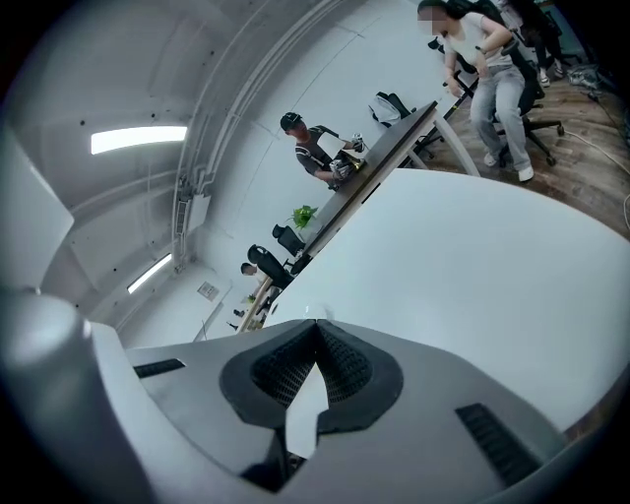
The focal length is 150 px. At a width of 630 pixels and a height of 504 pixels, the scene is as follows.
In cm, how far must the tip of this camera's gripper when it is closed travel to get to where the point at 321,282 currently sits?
34.5

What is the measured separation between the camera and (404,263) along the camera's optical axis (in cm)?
21.1

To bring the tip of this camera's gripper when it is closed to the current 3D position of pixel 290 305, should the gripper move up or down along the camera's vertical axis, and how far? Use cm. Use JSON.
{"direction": "down", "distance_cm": 17.8}

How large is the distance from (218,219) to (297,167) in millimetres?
2545

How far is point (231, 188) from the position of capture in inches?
119.56

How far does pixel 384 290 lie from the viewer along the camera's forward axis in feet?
0.70

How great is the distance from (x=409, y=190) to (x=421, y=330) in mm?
310

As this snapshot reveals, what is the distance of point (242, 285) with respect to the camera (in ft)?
15.92

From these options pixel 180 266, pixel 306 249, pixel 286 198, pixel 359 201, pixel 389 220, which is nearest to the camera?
pixel 389 220

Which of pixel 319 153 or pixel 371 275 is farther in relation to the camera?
pixel 319 153

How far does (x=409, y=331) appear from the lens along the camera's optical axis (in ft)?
0.46

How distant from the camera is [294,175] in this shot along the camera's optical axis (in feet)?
8.96

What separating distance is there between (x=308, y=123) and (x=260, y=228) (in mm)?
2502

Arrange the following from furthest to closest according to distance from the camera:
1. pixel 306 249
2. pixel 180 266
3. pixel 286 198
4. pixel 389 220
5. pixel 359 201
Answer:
pixel 180 266 > pixel 286 198 > pixel 306 249 > pixel 359 201 > pixel 389 220

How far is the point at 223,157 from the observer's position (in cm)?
264.7

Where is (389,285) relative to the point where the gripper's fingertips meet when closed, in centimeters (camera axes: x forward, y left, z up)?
(10.4, -12.2, -0.8)

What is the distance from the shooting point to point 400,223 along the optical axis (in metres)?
0.28

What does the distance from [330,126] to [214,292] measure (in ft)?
17.53

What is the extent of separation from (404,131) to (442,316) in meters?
0.94

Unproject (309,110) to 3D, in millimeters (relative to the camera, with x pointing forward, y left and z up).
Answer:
(2033, 89, 2334)

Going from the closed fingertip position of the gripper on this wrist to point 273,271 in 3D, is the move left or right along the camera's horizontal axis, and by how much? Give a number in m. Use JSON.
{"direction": "left", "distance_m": 0.442}

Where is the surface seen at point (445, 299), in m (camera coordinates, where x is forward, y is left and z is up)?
(0.124, -0.140, -0.058)

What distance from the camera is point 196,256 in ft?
14.71

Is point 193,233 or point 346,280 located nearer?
point 346,280

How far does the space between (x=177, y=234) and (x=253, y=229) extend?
6.606 ft

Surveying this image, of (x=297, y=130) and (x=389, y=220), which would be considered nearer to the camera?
(x=389, y=220)

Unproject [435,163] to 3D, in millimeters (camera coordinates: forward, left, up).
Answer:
(1459, -1562, 1064)
